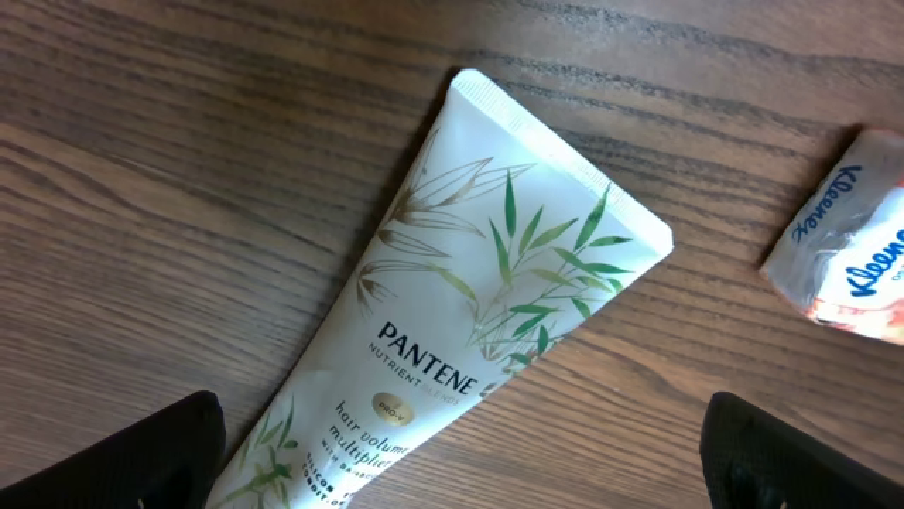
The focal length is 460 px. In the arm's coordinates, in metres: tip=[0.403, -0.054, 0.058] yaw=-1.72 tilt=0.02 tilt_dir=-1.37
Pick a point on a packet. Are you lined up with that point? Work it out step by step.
Packet: at (834, 267)
Going straight down, the gripper lands at: (447, 330)
Gap right in the picture ≈ 0.109 m
Gap up in the picture ≈ 0.014 m
Picture right, in the arm's axes = (cos(yaw), sin(yaw)) = (cos(-1.72), sin(-1.72)) = (-0.149, -0.989)
Picture up, in the arm's axes = (-sin(yaw), cos(yaw)) = (0.989, -0.149)
Move = gap right * picture right + gap up * picture up = 0.109 * (-0.149, -0.989) + 0.014 * (0.989, -0.149) = (-0.002, -0.110) m
Goal = tip + move = (0.403, -0.054) + (-0.002, -0.110) = (0.401, -0.164) m
Length of the move = sqrt((-0.002)^2 + (-0.110)^2) = 0.110 m
Lined up (within 0.02 m)? 0.110 >= 0.02, so no
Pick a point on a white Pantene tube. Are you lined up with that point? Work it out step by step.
White Pantene tube: at (516, 239)
Going straight down, the gripper lands at: (447, 330)
Gap right in the picture ≈ 0.019 m
Gap up in the picture ≈ 0.021 m
Picture right, in the arm's axes = (cos(yaw), sin(yaw)) = (cos(-1.72), sin(-1.72)) = (-0.149, -0.989)
Picture up, in the arm's axes = (-sin(yaw), cos(yaw)) = (0.989, -0.149)
Move = gap right * picture right + gap up * picture up = 0.019 * (-0.149, -0.989) + 0.021 * (0.989, -0.149) = (0.018, -0.022) m
Goal = tip + move = (0.403, -0.054) + (0.018, -0.022) = (0.421, -0.076) m
Length of the move = sqrt(0.018^2 + (-0.022)^2) = 0.028 m
Lined up (within 0.02 m)? 0.028 >= 0.02, so no
